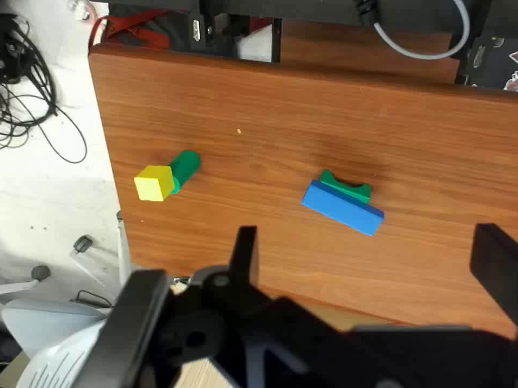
- Hit the green block @ (359,192) from its left side, as seen in the image: would it move toward the picture's middle?
- No.
- If the green cylinder @ (186,163) were nudged slightly to the right from the camera's view, would the green cylinder @ (186,163) and the green block @ (359,192) end up closer together or further apart?
- Closer together.
- A curtain drawn across the picture starting from the left side would cover which first, the blue block @ (325,200) or the green cylinder @ (186,163)?
- The green cylinder.
